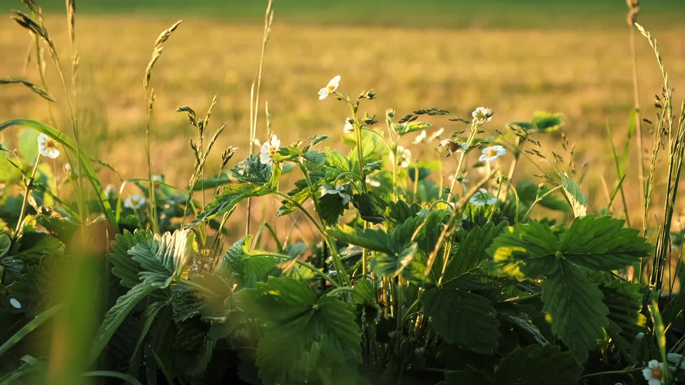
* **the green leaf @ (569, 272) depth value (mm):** 489
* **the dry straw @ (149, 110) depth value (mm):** 572
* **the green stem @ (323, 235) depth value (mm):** 549
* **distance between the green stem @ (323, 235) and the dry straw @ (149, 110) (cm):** 13.3
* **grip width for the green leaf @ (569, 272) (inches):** 2.6
